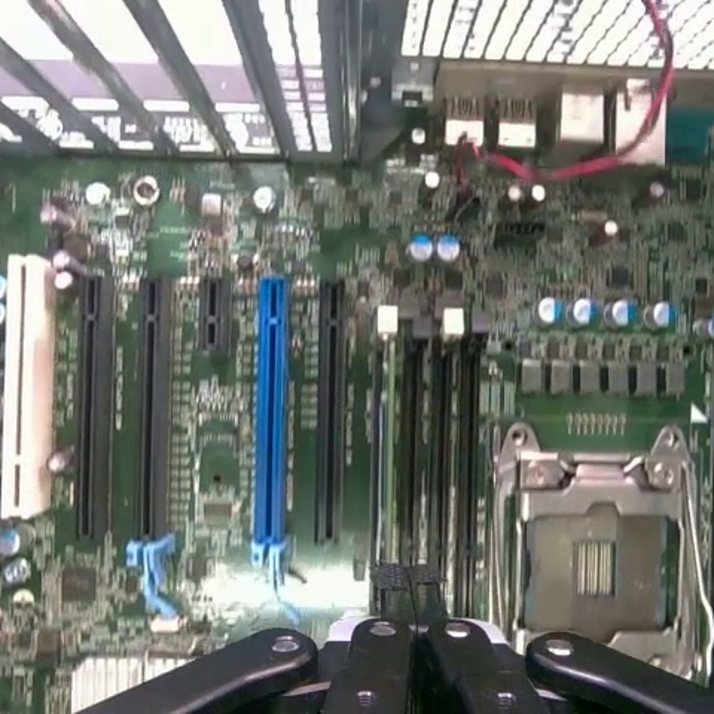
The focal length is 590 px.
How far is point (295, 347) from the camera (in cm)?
20.9
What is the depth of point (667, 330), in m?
0.21
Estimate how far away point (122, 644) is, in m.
0.20
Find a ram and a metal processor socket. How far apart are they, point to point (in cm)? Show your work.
Ram: at (384, 448), depth ≈ 18.2 cm
Metal processor socket: at (594, 549), depth ≈ 20.9 cm
Difference in the image plane ≈ 8.6 cm
Depth difference = 20.9 − 18.2 = 2.7 cm
Distance = √(difference in the image plane² + depth difference²) = √(8.6² + 2.7²) = 9.0 cm
